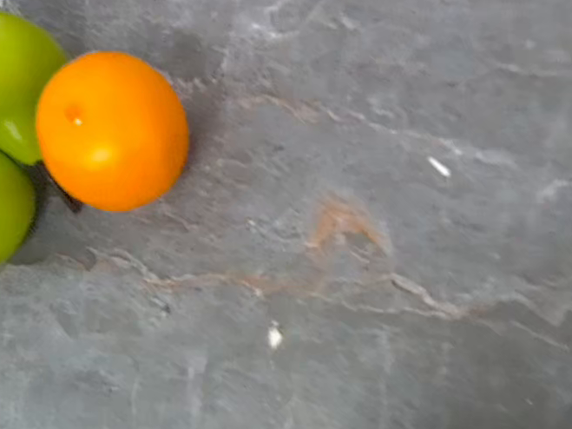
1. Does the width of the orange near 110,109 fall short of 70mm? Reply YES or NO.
YES
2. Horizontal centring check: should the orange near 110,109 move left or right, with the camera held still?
right
